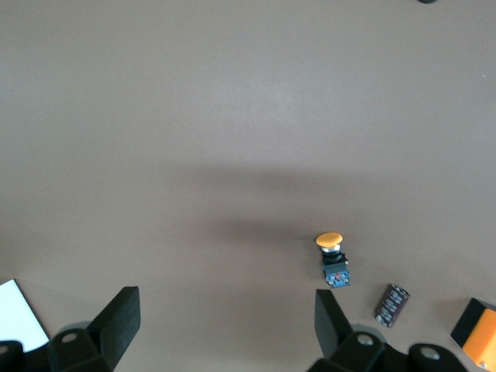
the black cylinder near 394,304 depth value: 462 millimeters
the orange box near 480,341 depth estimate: 439 millimeters
